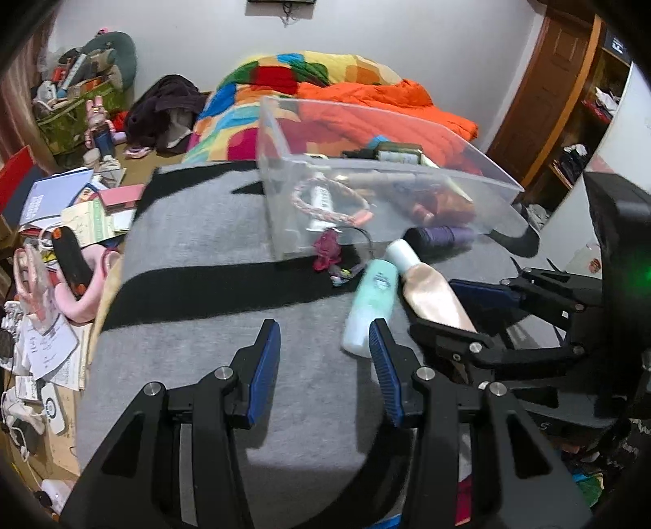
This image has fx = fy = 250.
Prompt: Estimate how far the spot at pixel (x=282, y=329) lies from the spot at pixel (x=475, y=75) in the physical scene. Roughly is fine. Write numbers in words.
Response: Two hundred thirty-six centimetres

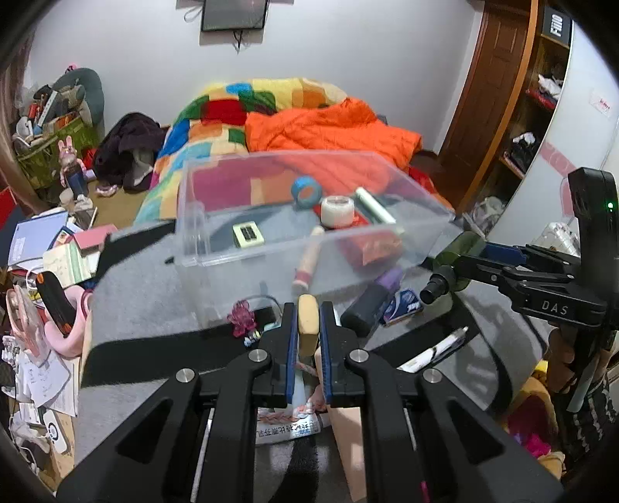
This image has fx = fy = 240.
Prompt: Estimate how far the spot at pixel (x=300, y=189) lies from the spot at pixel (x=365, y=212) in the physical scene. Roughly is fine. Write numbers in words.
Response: Ten centimetres

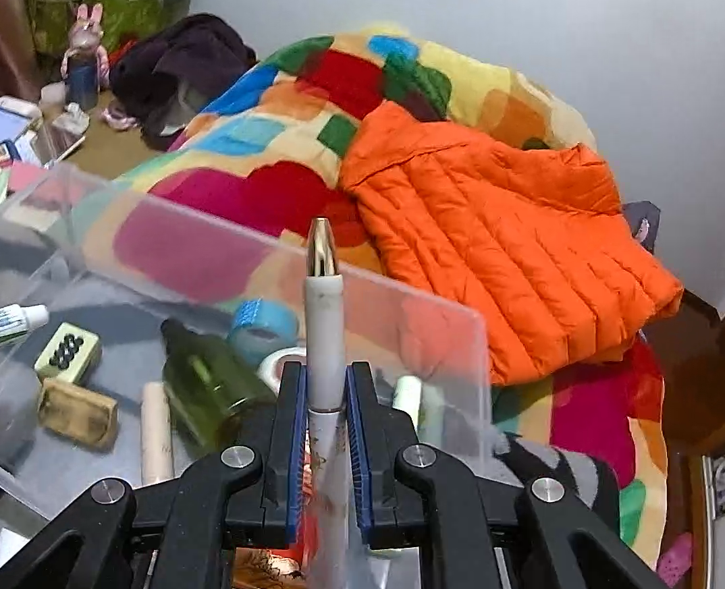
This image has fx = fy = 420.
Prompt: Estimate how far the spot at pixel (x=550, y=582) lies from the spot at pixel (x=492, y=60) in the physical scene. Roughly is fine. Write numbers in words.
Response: One hundred sixty-five centimetres

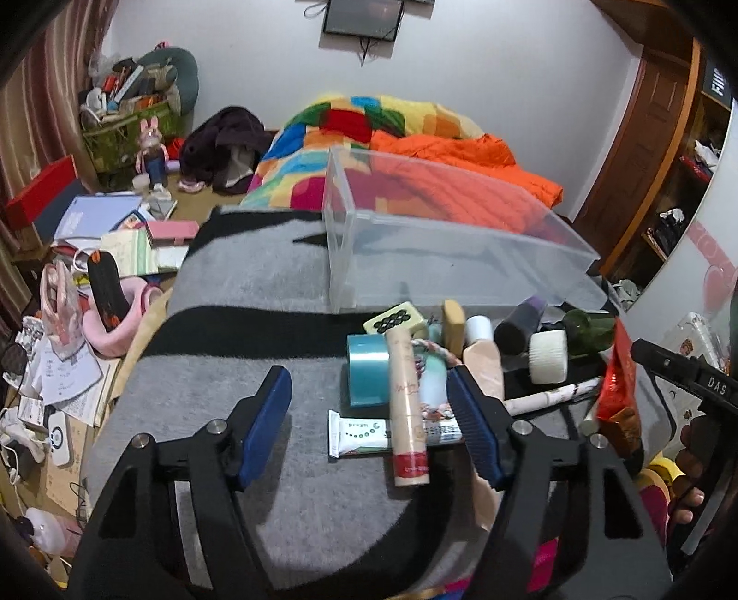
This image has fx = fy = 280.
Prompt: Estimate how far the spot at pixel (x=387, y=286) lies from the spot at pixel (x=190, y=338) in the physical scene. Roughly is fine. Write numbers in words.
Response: Thirteen centimetres

